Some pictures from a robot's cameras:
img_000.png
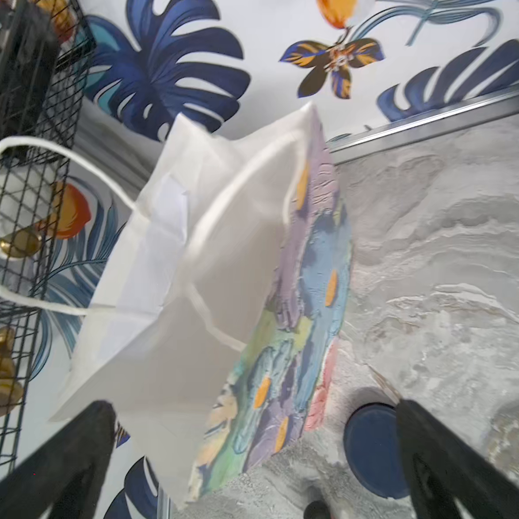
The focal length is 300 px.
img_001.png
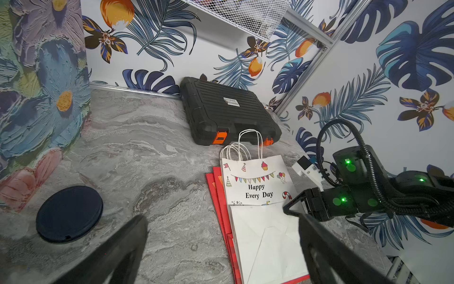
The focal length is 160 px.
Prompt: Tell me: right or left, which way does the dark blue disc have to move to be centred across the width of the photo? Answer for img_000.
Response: left

